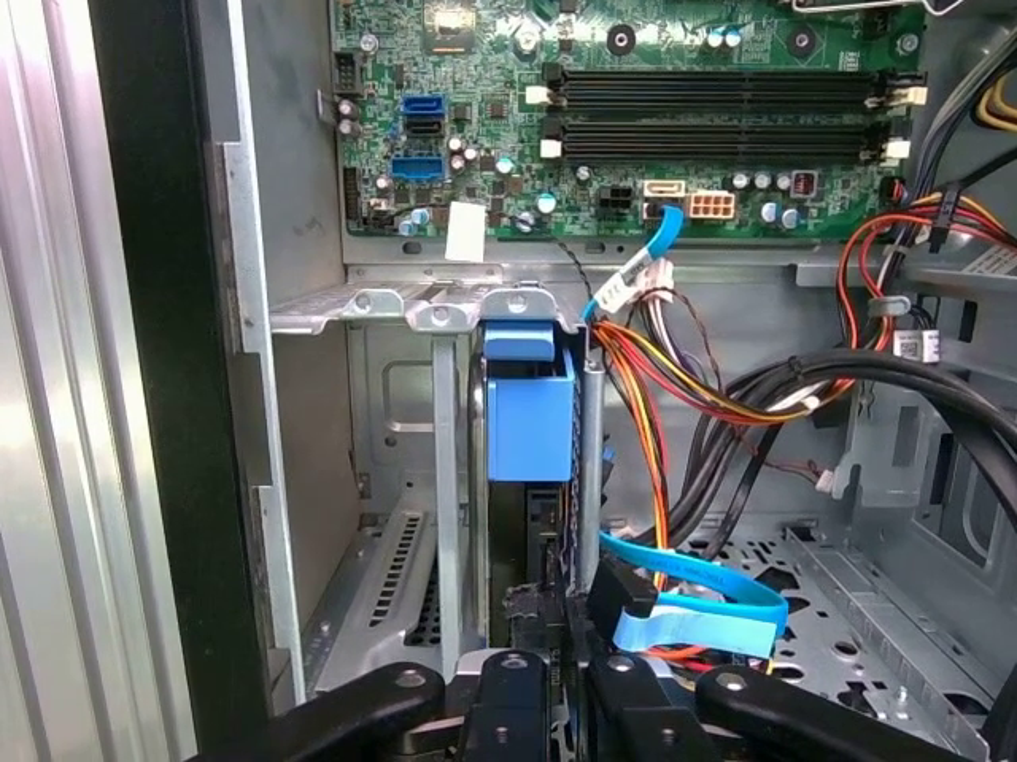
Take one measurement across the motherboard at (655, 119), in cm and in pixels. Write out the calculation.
Physical size ≈ 24.0 cm
Endpoints: (337, 119), (909, 119)
Size in pixels = 909 − 337 = 572 px
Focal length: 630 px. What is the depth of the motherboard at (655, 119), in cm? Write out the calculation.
Depth = focal length × physical size ÷ size in pixels = 630 × 24.0 ÷ 572 = 26.4 cm
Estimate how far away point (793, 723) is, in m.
0.09
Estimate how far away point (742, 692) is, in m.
0.10
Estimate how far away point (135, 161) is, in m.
0.13
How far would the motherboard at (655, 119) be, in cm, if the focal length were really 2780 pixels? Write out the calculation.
Depth = focal length × physical size ÷ size in pixels = 2780 × 24.0 ÷ 572 = 116.6 cm
